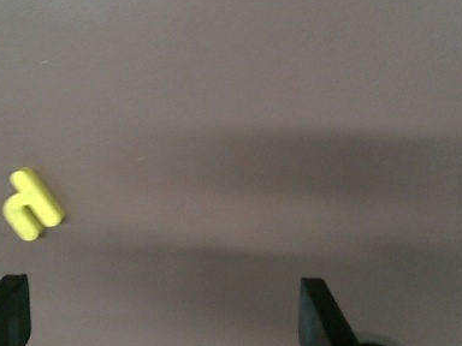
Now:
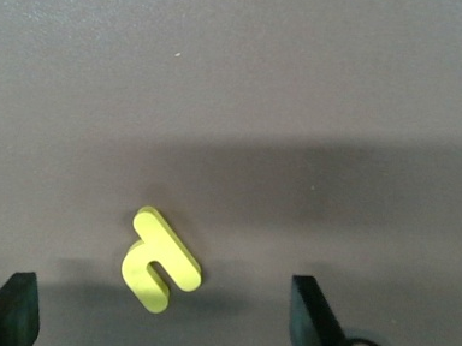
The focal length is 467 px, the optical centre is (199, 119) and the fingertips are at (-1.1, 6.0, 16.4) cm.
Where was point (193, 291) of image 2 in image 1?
[55, 226]
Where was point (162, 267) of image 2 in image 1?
[34, 209]
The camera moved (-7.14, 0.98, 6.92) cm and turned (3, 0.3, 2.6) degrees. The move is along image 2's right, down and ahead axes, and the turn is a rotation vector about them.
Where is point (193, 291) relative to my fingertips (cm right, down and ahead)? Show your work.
In image 1: (55, 226)
Lens distortion: small
Without the rotation = (55, 226) rotated by (-3, -0.3, -2.6) degrees = (56, 259)
Disparity in x = 56 - 193 = -137 px
Pixels from centre = 56 - 199 = -143 px
Depth = (focal length · move right - pixels from centre · move ahead) / disparity = (467 · (-7.14) - (-143) · 6.92) / (-137) = (-3334.38 - (-989.56)) / (-137) = -2344.82 / (-137) = 17.1 cm
Right of the camera = (x - centre x) · depth / focal length = (193 - 199) · 17.1 / 467 = -0.2 cm
Down from the camera = (y - centre y) · depth / focal length = (291 - 119) · 17.1 / 467 = 6.3 cm
Offset = (right, down, depth) - fingertips = (-0.2, 6.3, 17.1) - (-1.1, 6.0, 16.4) = (0.9, 0.3, 0.7) cm
Between the fingers? maybe
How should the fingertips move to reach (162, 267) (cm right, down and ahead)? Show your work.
In image 1: (34, 209)
Lens distortion: small
Without the rotation = (34, 209) rotated by (-3, -0.3, -2.6) degrees = (34, 242)
Disparity in x = 34 - 162 = -128 px
Pixels from centre = 34 - 199 = -165 px
Depth = (focal length · move right - pixels from centre · move ahead) / disparity = (467 · (-7.14) - (-165) · 6.92) / (-128) = (-3334.38 - (-1141.8)) / (-128) = -2192.58 / (-128) = 17.1 cm
Right of the camera = (x - centre x) · depth / focal length = (162 - 199) · 17.1 / 467 = -1.4 cm
Down from the camera = (y - centre y) · depth / focal length = (267 - 119) · 17.1 / 467 = 5.4 cm
Offset = (right, down, depth) - fingertips = (-1.4, 5.4, 17.1) - (-1.1, 6.0, 16.4) = (-0.3, -0.6, 0.7) cm
Between the fingers? maybe
